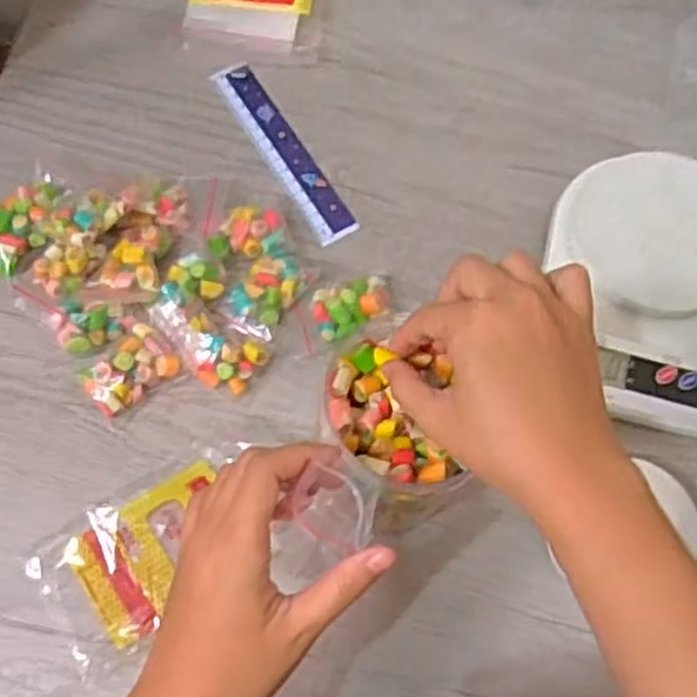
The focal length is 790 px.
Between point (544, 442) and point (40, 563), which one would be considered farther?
point (40, 563)

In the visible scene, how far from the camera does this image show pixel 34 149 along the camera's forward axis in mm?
547

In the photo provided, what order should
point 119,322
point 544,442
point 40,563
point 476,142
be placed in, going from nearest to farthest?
point 544,442, point 40,563, point 119,322, point 476,142

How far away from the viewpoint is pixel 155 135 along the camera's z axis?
1.843 feet

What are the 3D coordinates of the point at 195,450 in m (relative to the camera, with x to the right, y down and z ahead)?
(-0.093, 0.062, 0.475)

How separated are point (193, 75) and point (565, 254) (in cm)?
29.0

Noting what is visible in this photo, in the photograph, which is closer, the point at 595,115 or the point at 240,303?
the point at 240,303

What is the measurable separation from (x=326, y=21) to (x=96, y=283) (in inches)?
10.44

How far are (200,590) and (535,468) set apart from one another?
0.464 ft

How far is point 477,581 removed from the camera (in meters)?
0.469

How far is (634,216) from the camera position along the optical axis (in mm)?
525

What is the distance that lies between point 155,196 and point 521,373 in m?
0.304

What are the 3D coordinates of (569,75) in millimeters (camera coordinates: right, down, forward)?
(163, -201, 621)

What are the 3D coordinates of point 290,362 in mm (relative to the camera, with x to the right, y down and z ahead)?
(-37, 9, 500)

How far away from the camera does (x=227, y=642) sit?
0.991ft

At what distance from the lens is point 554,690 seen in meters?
0.440

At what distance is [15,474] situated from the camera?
45.9cm

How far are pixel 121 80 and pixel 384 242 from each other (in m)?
0.223

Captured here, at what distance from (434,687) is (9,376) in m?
0.313

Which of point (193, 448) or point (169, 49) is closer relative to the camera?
point (193, 448)

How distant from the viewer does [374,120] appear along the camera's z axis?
582 millimetres

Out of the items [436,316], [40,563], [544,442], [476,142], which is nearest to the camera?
[544,442]

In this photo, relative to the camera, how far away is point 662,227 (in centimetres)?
52.1
